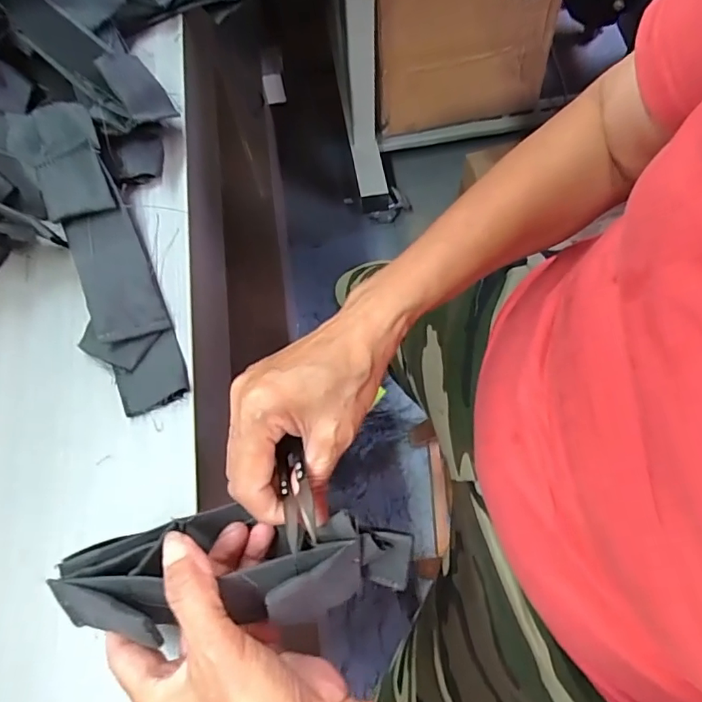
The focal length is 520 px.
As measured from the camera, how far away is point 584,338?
0.907 ft

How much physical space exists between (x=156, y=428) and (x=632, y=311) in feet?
0.967

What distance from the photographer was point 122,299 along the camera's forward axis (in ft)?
1.211

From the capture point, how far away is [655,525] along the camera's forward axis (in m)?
0.222

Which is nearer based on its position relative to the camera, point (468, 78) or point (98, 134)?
point (98, 134)

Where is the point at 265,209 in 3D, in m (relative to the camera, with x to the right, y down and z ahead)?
(-0.161, -0.270, 0.989)

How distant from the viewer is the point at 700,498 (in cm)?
20.1

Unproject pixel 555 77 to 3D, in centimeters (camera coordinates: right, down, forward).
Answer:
(51.6, -69.3, 126.8)

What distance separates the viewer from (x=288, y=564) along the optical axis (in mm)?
269

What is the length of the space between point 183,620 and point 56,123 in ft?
1.132

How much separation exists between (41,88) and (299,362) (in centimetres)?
33.2

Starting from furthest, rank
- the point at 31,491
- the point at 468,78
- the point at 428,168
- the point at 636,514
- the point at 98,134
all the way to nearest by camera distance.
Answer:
the point at 428,168
the point at 468,78
the point at 98,134
the point at 31,491
the point at 636,514

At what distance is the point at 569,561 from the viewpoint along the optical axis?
0.960 feet

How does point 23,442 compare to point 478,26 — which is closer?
point 23,442

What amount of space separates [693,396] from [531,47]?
3.567 feet

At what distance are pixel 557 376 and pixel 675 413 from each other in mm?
85

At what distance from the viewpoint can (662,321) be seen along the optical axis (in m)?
0.217

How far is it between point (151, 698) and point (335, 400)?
157mm

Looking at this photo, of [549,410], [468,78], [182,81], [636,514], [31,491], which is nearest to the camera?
[636,514]

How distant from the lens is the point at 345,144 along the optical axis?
50.78 inches

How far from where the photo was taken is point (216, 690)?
0.222 meters

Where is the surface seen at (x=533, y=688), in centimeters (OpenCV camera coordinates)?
(12.8, 23.4, 36.7)
